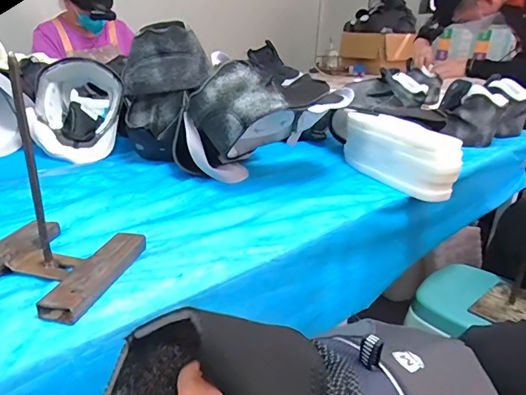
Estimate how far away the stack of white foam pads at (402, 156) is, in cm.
84.9
